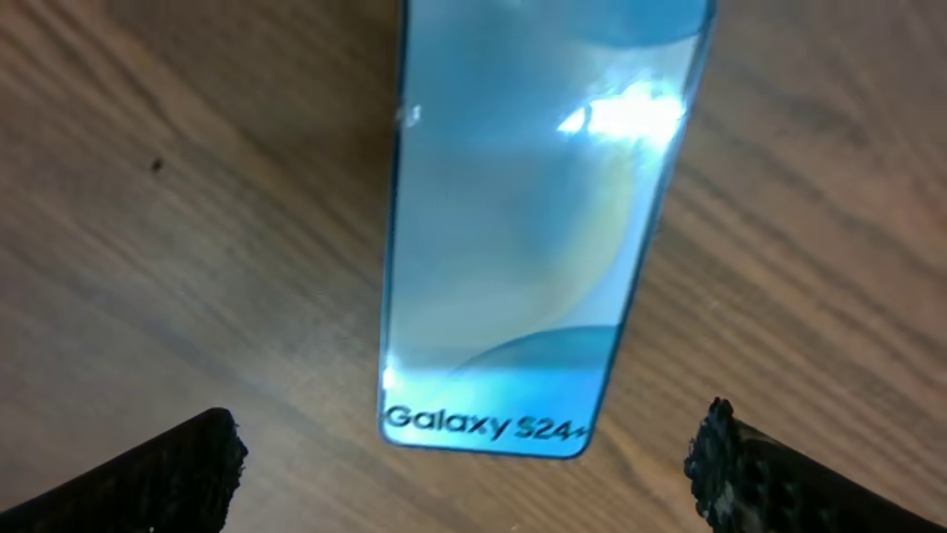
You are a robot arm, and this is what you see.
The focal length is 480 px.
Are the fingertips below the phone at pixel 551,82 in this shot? Yes.
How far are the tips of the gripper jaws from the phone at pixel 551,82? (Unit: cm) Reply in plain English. Distance from the claw tips to the phone at pixel 551,82 is estimated at 8.6 centimeters.
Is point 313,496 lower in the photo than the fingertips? Yes.
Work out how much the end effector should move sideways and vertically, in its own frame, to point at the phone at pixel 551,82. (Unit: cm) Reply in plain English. The alignment correction needed for the phone at pixel 551,82 in the gripper's own frame is 2.0 centimeters to the right and 6.1 centimeters up.
